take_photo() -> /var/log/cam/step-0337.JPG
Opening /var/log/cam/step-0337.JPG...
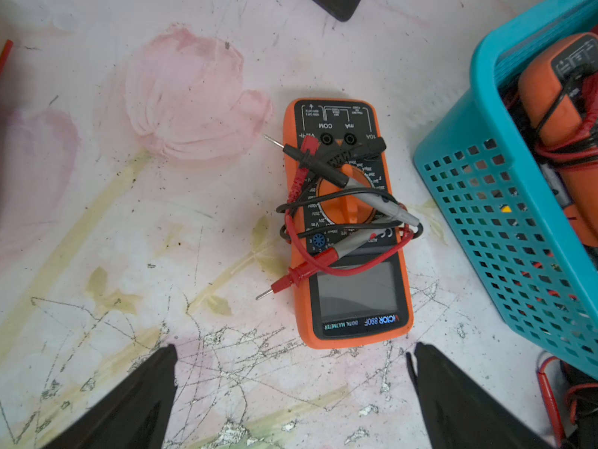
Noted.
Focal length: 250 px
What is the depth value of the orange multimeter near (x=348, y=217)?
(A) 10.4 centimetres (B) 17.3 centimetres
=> (B)
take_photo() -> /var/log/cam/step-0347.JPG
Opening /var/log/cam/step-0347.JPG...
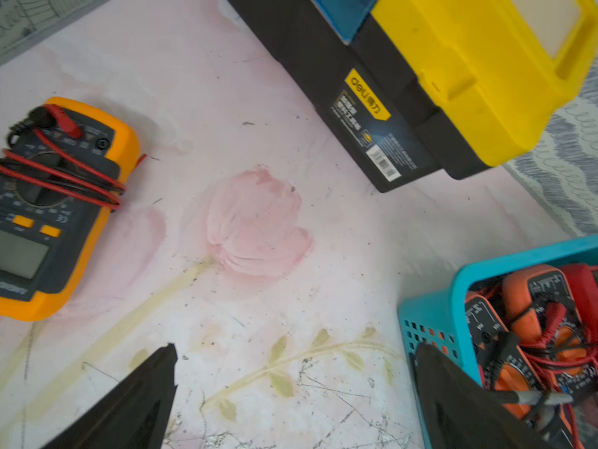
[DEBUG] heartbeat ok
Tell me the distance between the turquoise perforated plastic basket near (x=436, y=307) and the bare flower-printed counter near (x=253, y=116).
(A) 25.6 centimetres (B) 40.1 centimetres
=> (A)
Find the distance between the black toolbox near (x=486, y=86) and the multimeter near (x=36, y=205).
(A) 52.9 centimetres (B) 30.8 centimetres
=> (B)
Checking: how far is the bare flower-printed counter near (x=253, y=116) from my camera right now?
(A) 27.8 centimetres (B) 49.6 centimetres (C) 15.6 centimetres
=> (A)
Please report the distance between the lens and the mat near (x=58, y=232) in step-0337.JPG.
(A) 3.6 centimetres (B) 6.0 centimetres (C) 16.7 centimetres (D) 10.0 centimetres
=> (C)
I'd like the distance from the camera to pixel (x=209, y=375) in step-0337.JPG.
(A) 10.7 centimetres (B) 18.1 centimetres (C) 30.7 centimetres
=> (B)
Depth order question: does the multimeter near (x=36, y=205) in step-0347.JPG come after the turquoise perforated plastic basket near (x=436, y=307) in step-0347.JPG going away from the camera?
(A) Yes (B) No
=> (B)
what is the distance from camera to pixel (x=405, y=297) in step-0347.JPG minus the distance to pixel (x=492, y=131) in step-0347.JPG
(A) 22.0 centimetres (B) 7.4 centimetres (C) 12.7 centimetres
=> (C)
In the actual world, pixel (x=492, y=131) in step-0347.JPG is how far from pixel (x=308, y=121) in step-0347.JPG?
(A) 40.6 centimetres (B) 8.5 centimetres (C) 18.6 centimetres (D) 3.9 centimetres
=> (C)
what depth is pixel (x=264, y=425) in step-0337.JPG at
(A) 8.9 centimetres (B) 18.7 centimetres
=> (B)
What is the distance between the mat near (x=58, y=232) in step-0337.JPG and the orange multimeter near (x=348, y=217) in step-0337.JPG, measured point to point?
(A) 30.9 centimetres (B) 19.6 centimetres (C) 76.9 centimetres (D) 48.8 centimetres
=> (B)
